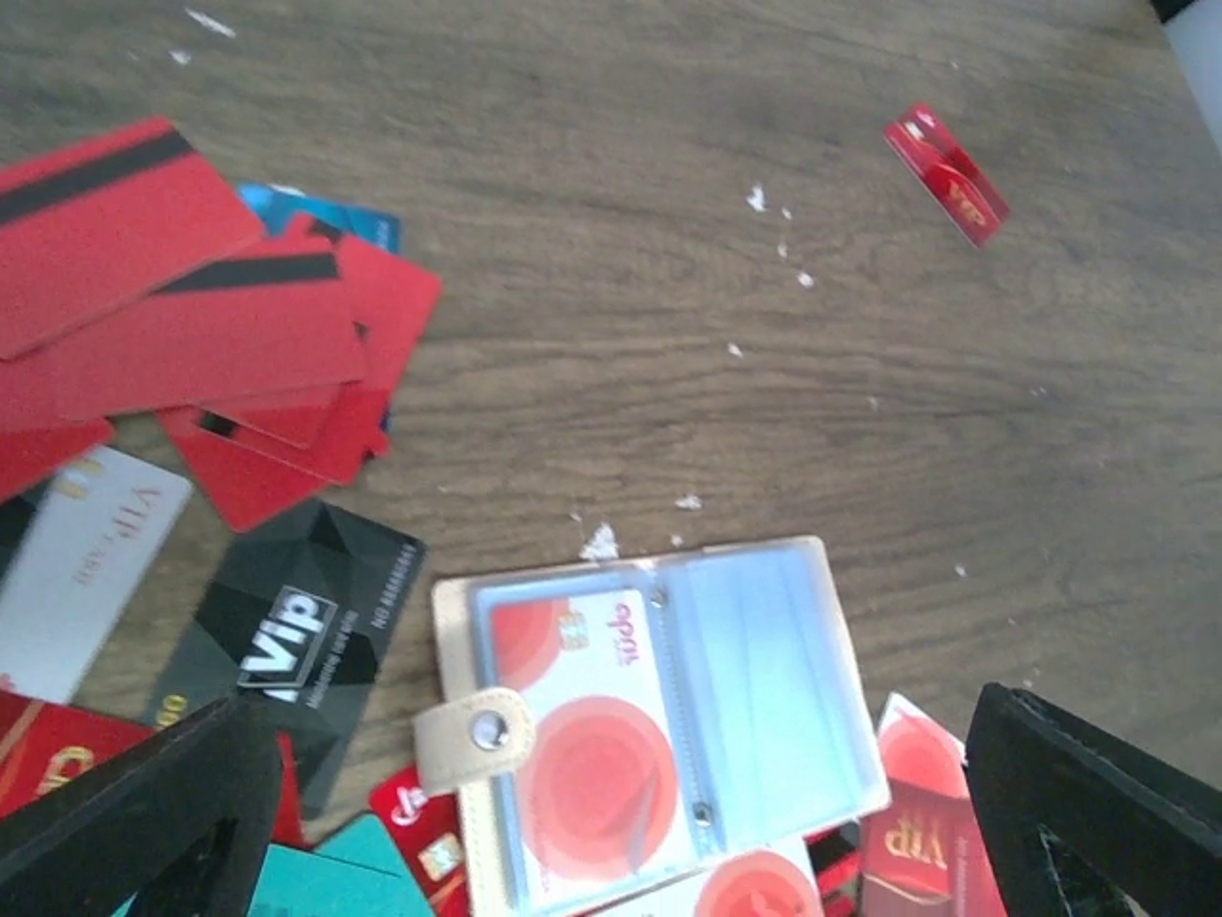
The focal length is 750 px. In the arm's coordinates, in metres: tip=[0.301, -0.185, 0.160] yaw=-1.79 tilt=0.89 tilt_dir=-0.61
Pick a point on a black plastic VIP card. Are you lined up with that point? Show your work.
Black plastic VIP card: at (298, 612)
Going straight down, the gripper lands at: (420, 745)
Gap right in the image ≈ -0.035 m
Gap up in the image ≈ 0.036 m
Image right, in the arm's axes = (cos(yaw), sin(yaw)) = (cos(-1.79), sin(-1.79)) = (-0.217, -0.976)
Image up, in the arm's axes = (-sin(yaw), cos(yaw)) = (0.976, -0.217)
Move = gap right · image right + gap up · image up = -0.035 · (-0.217, -0.976) + 0.036 · (0.976, -0.217) = (0.043, 0.026) m
Target = tip + move = (0.301, -0.185) + (0.043, 0.026) = (0.344, -0.159) m
Length of the move = √(0.043² + 0.026²) = 0.050 m
Lined up (within 0.02 m)? 0.050 ≥ 0.02, so no
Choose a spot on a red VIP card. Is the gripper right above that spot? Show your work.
Red VIP card: at (117, 214)
Going straight down, the gripper lands at: (420, 745)
Gap right in the image ≈ -0.105 m
Gap up in the image ≈ 0.154 m
Image right, in the arm's axes = (cos(yaw), sin(yaw)) = (cos(-1.79), sin(-1.79)) = (-0.217, -0.976)
Image up, in the arm's axes = (-sin(yaw), cos(yaw)) = (0.976, -0.217)
Move = gap right · image right + gap up · image up = -0.105 · (-0.217, -0.976) + 0.154 · (0.976, -0.217) = (0.173, 0.069) m
Target = tip + move = (0.301, -0.185) + (0.173, 0.069) = (0.474, -0.116) m
Length of the move = √(0.173² + 0.069²) = 0.186 m
Lined up (within 0.02 m)? 0.186 ≥ 0.02, so no
